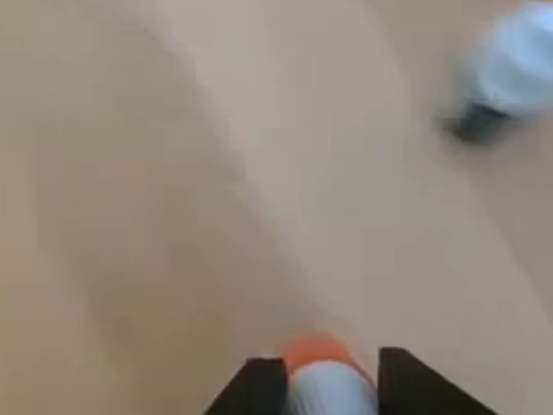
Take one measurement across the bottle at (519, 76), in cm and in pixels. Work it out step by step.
True size ≈ 1.9 cm
Opposite edges: (494, 26), (537, 112)
Size in the image = √((537 - 494)² + (112 - 26)²) = 96 px
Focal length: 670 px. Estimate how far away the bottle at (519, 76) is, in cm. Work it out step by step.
Distance from the camera = focal length × true size / size in the image = 670 × 1.9 / 96 = 13.3 cm
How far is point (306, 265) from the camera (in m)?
0.158
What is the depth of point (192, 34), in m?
0.164
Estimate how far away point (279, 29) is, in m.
0.165
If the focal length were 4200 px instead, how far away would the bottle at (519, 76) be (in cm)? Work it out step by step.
Distance from the camera = focal length × true size / size in the image = 4200 × 1.9 / 96 = 83.1 cm
